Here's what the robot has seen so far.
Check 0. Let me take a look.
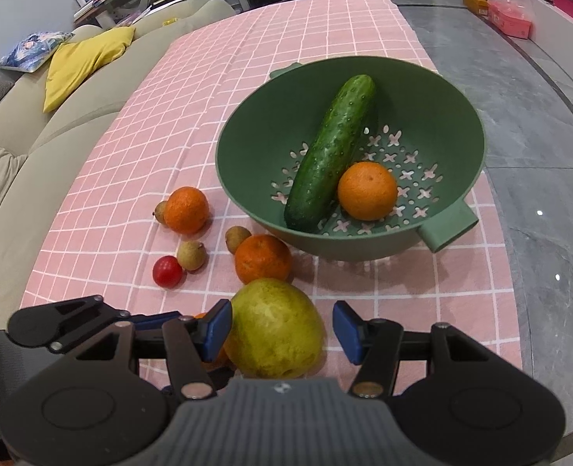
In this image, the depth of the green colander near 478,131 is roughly 16 centimetres.
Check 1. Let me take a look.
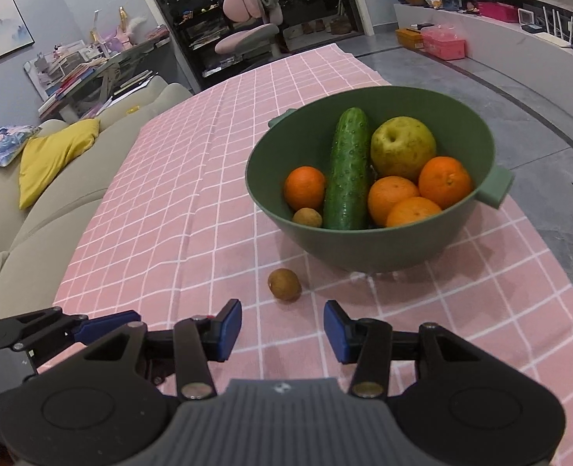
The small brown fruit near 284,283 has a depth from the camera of 22 centimetres.
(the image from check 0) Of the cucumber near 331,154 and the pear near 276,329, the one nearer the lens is the pear.
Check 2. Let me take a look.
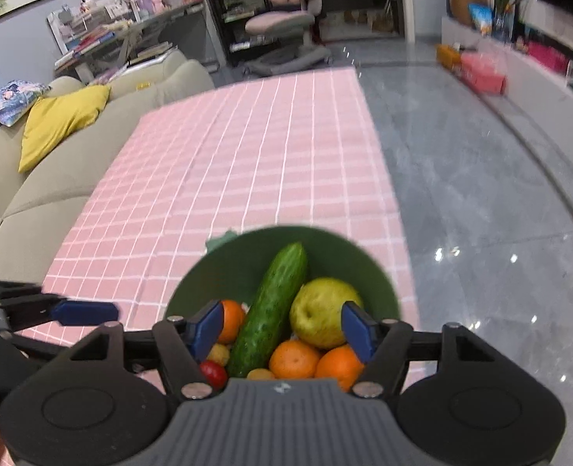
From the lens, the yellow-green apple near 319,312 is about 22 centimetres away.
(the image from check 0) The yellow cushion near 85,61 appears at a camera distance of 83 centimetres.
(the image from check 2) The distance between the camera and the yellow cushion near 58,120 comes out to 87 centimetres.
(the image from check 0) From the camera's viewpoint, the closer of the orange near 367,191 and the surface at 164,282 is the orange near 367,191.
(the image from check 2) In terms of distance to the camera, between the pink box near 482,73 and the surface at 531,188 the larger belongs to the pink box near 482,73.
